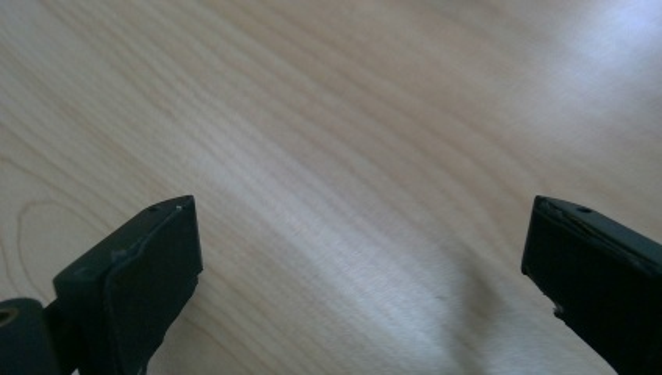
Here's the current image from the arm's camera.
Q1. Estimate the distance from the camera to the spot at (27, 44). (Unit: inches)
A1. 6.1 in

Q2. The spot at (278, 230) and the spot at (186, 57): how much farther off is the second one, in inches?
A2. 1.5 in

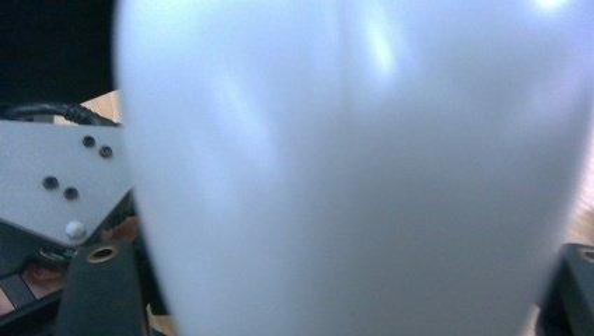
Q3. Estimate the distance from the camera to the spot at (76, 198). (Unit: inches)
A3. 4.6 in

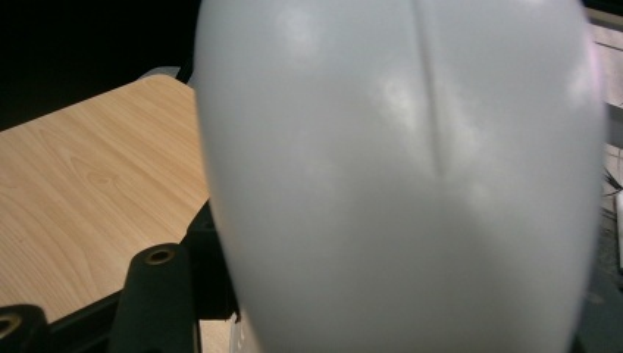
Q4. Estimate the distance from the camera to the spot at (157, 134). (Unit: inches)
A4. 16.8 in

